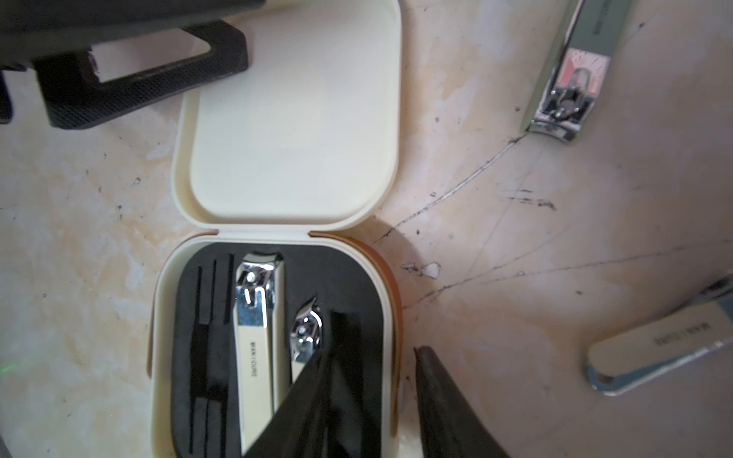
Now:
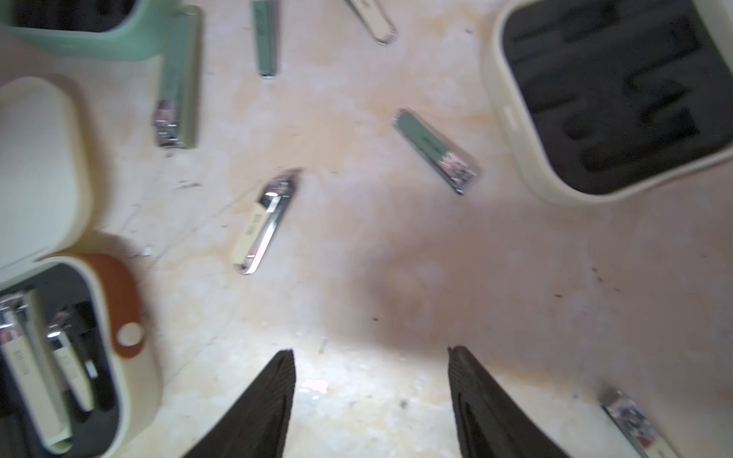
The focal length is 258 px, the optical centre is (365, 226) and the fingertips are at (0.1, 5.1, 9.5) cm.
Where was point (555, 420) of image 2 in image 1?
out of view
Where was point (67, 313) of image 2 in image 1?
[319, 319]
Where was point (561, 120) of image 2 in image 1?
out of view
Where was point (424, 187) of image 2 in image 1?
out of view
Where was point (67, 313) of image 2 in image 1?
[319, 318]
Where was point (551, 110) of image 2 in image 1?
out of view
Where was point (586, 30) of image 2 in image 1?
out of view
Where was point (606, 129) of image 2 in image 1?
out of view
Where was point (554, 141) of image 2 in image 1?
out of view
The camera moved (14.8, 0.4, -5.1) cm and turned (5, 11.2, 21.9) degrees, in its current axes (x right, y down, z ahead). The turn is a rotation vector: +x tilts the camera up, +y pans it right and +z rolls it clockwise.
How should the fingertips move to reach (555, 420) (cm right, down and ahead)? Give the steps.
Match in image 1: out of view, so can't triangulate
Depth: about 13.2 cm
Right of the camera: about 9.8 cm
Down from the camera: about 9.3 cm
Offset = (right, down, depth) - fingertips = (9.8, 9.3, 13.2) - (0.1, 5.1, 9.5) = (9.7, 4.2, 3.7) cm
Between the fingers? no
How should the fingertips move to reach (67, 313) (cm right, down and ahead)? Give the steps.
Match in image 1: (319, 319)
Lens distortion: small
Without the rotation = (319, 319) rotated by (-5, -11.2, -21.9) degrees = (310, 371)
Parallax in x = 310 - 67 = 243 px
Pixels from centre = 310 - 365 = -55 px
Depth = (focal length * move right - pixels from centre * move ahead) / parallax = (258 * 14.8 - (-55) * (-5.1)) / 243 = (3818.4 - 280.5) / 243 = 3537.9 / 243 = 14.6 cm
Right of the camera: about -17.0 cm
Down from the camera: about 4.6 cm
Offset = (right, down, depth) - fingertips = (-17.0, 4.6, 14.6) - (0.1, 5.1, 9.5) = (-17.1, -0.5, 5.1) cm
Between the fingers? no
